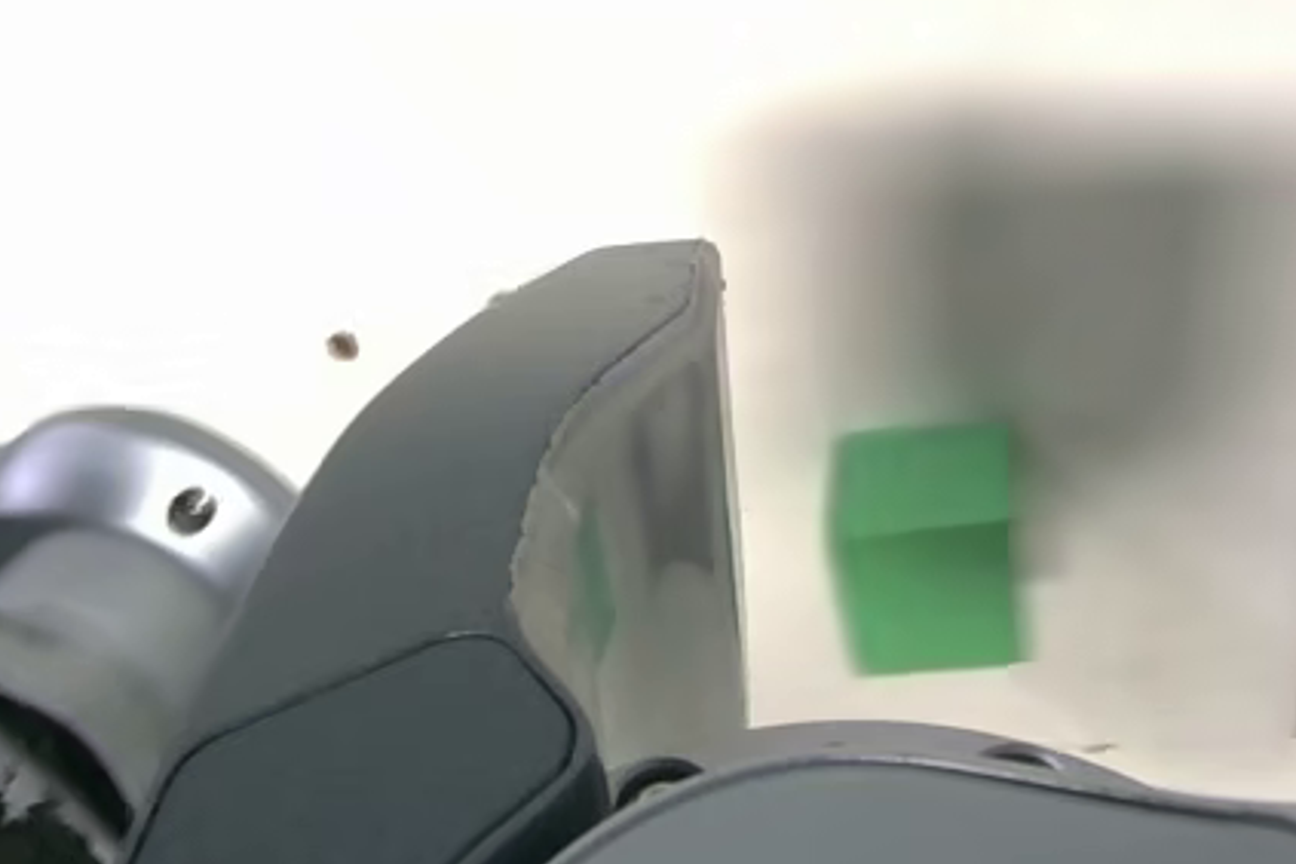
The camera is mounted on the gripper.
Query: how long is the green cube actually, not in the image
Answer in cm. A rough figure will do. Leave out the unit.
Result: 5
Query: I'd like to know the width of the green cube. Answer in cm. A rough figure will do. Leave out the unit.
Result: 4
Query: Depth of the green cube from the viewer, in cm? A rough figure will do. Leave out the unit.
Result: 26
